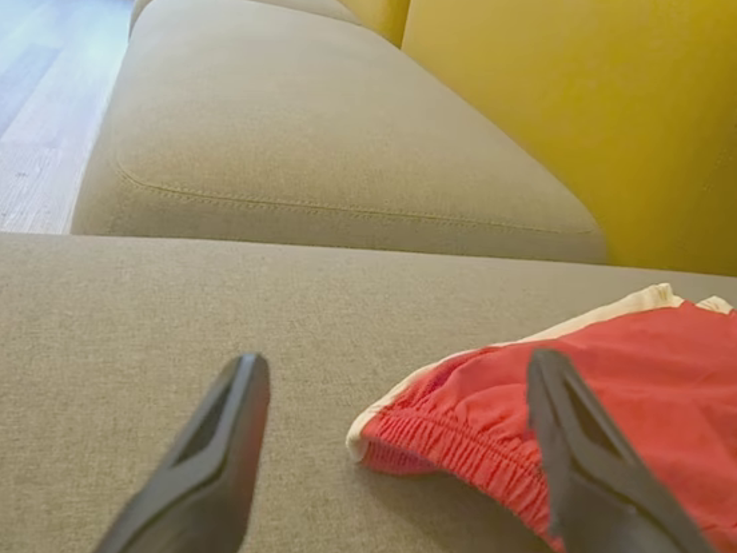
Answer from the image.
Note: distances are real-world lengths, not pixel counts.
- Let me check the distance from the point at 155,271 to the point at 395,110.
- 59.2 cm
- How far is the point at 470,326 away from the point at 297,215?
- 28.4 cm
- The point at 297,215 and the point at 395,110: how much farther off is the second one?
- 28.4 cm
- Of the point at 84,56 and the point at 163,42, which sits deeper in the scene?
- the point at 84,56
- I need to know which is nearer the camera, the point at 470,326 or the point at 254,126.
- the point at 470,326
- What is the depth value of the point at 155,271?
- 38.0 cm
